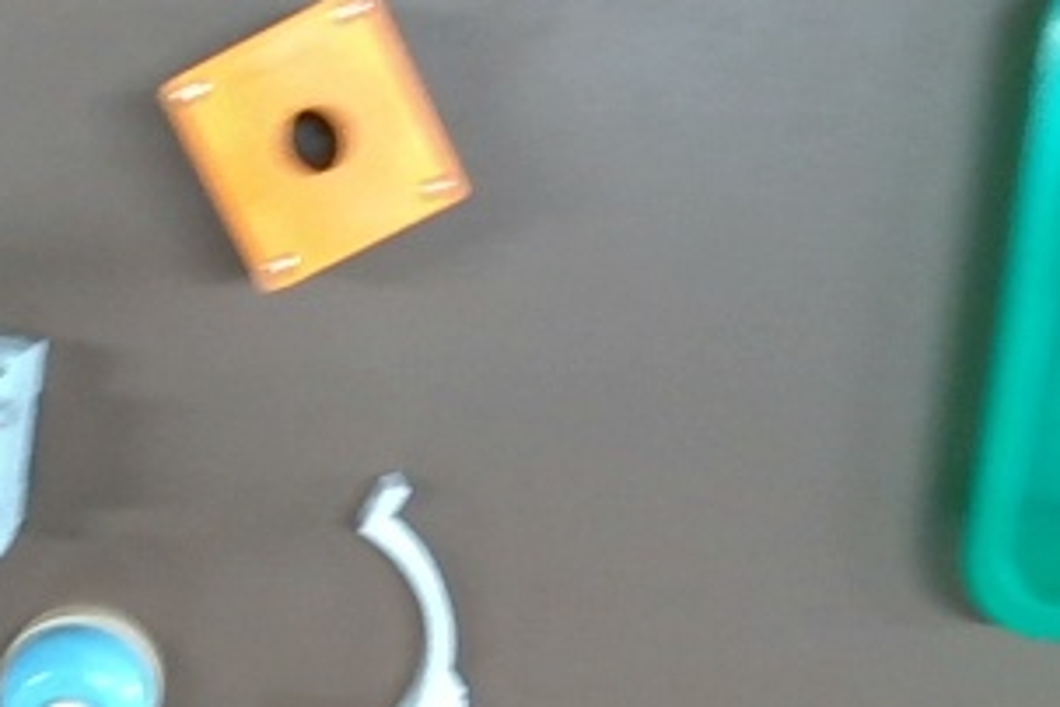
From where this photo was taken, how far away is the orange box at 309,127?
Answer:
about 454 millimetres
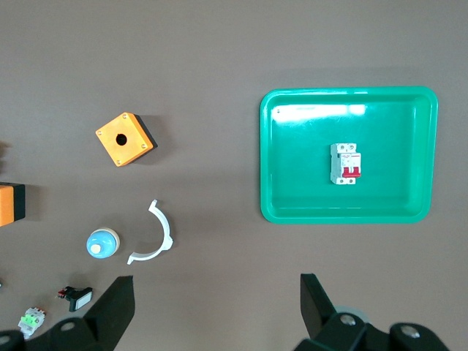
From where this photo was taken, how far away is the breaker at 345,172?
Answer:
about 506 millimetres
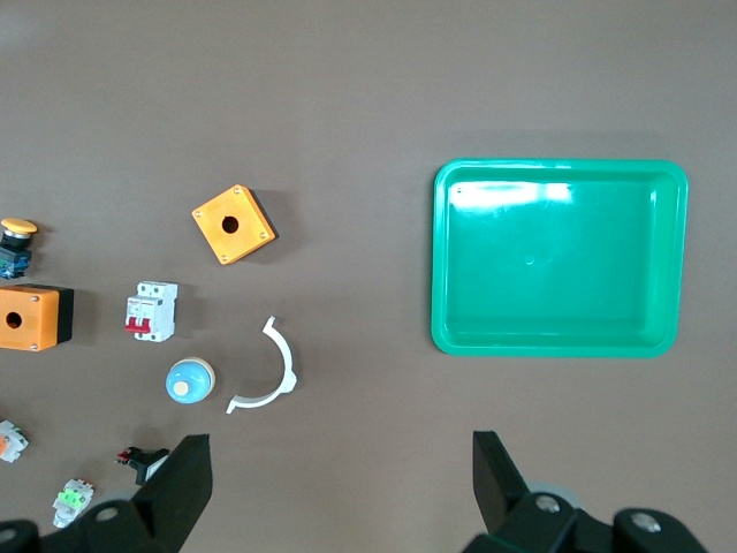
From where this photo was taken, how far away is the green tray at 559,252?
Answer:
about 619 millimetres
